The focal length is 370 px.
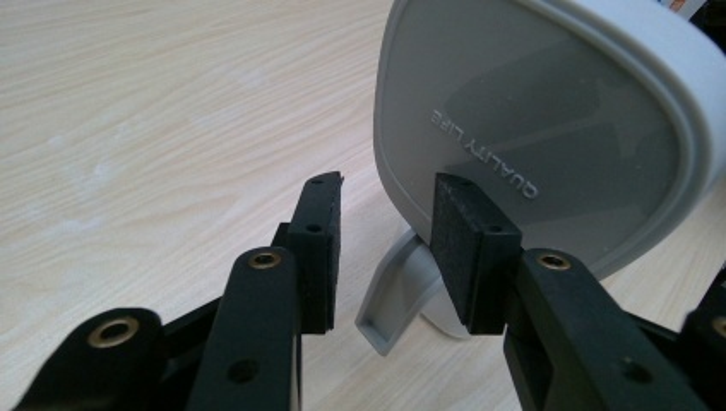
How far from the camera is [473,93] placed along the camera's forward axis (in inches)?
2.96

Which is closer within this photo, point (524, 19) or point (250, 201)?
point (524, 19)

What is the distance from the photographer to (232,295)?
65 mm

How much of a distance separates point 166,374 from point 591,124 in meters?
0.089

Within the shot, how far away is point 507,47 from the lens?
65mm

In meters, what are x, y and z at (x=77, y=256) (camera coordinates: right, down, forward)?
(-0.163, 0.029, 0.210)

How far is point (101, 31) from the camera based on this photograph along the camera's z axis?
1.083ft

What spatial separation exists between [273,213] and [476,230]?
0.610 feet

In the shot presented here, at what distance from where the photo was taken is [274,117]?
0.291 metres

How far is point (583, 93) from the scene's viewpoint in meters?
0.062

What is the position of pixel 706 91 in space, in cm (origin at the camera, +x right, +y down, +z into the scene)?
(5.9, -2.0, 6.4)

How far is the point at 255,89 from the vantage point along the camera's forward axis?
0.307m

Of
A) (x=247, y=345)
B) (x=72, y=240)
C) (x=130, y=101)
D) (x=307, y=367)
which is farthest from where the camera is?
(x=130, y=101)

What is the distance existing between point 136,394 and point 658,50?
0.093 meters

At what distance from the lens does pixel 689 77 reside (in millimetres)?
63

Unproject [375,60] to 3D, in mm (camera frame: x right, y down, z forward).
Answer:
(12, -136, 348)

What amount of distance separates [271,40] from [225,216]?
0.655ft

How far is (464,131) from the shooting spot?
8.2 cm

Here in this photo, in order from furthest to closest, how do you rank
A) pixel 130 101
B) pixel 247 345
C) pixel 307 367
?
1. pixel 130 101
2. pixel 307 367
3. pixel 247 345

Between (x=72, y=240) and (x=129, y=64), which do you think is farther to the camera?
(x=129, y=64)

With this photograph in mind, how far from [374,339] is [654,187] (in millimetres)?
132

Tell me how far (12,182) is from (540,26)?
11.97 inches

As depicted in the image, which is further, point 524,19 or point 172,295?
point 172,295
